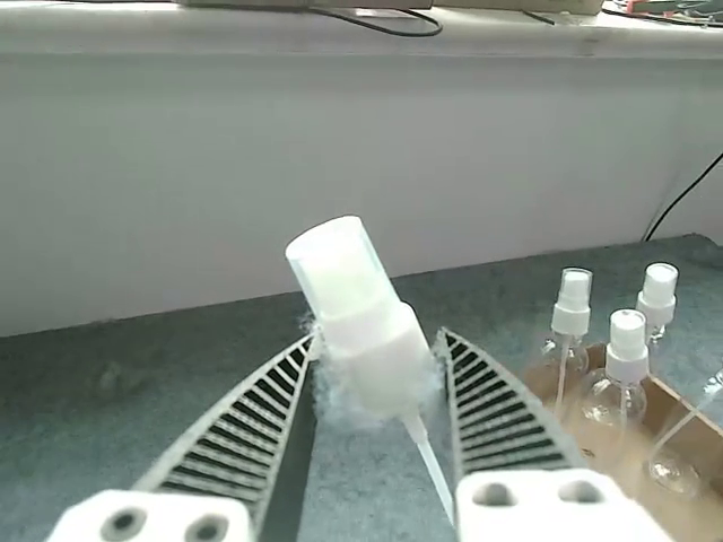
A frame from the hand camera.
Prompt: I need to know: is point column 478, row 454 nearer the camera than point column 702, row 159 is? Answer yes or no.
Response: yes

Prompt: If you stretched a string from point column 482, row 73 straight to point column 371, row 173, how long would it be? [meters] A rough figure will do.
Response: 0.14 metres

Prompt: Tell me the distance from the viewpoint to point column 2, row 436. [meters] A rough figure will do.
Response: 0.37 metres

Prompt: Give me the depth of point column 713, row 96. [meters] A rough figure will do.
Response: 0.58 metres

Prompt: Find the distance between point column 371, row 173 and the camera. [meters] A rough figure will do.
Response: 0.49 metres

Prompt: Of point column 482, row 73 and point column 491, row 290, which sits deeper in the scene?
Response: point column 491, row 290

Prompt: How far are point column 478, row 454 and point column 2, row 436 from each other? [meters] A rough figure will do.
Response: 0.40 metres

